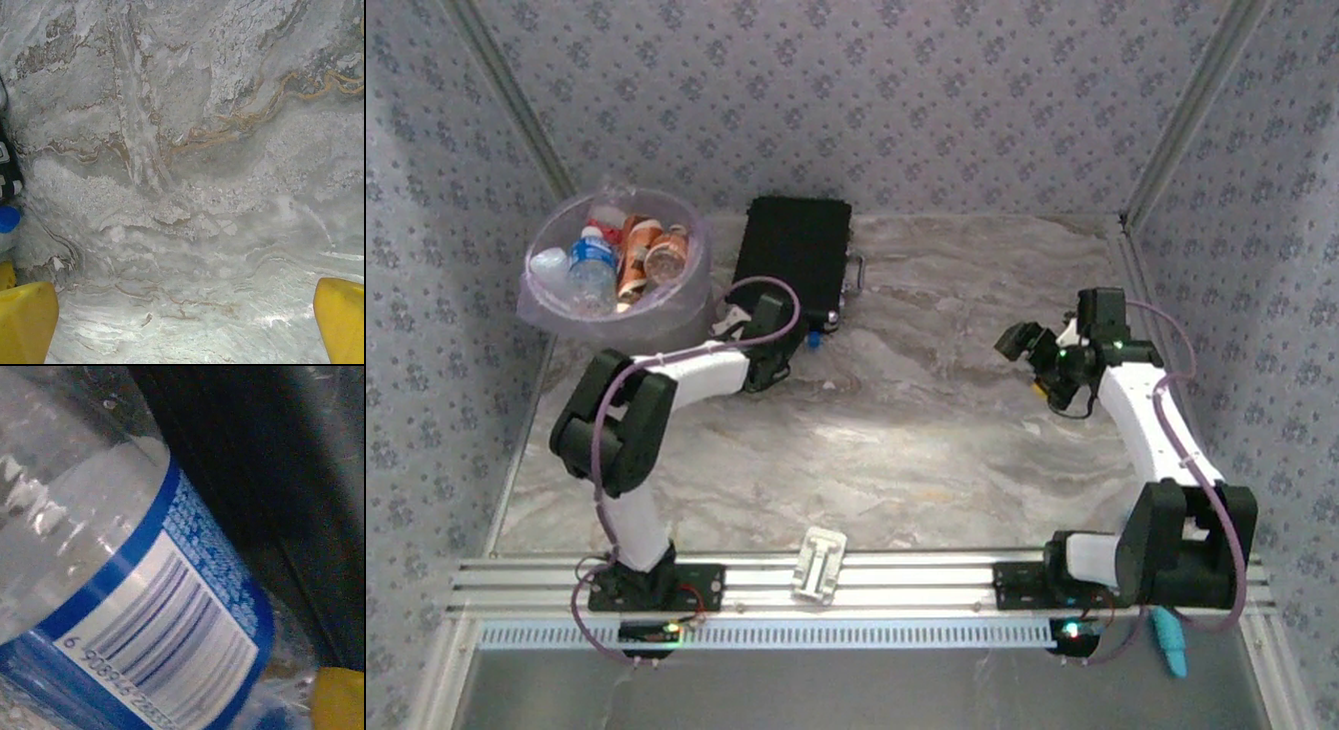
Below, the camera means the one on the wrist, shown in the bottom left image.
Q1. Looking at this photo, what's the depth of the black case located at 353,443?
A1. 0.08 meters

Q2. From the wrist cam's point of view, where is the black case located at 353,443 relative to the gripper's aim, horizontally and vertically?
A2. 0.04 meters to the right, 0.05 meters up

